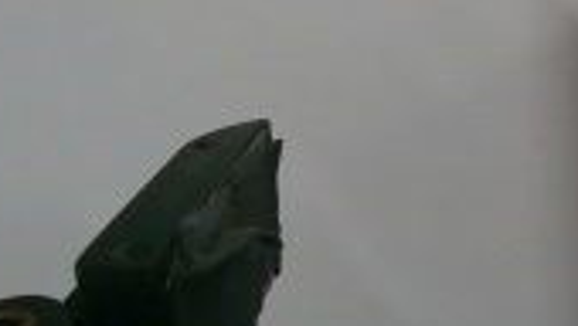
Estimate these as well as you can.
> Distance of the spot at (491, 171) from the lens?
21.4 cm
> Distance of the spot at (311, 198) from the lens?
21.8 cm
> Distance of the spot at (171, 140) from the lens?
23.1 cm
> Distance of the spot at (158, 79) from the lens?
23.9 cm
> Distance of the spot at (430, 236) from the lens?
20.9 cm
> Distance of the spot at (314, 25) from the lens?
24.1 cm
